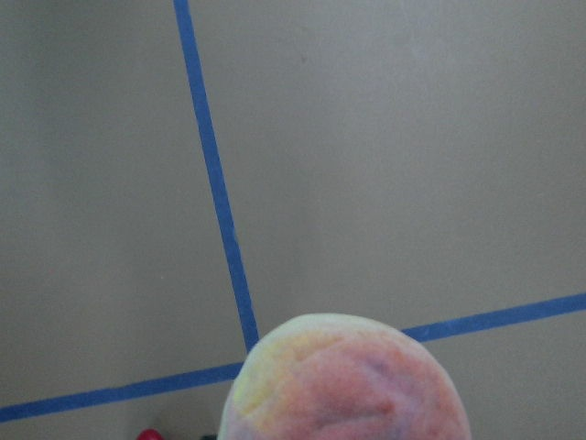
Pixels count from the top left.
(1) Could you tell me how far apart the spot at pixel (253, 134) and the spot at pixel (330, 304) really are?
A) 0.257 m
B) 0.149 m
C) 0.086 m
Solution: B
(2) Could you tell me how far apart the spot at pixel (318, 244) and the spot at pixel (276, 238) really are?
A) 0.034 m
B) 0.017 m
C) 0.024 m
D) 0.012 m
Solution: A
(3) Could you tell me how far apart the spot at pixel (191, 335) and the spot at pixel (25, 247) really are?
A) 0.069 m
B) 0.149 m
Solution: B
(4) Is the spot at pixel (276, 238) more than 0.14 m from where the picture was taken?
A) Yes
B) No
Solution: A
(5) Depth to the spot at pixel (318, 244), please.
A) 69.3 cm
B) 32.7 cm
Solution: B
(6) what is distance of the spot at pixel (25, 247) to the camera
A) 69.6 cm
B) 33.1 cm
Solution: B
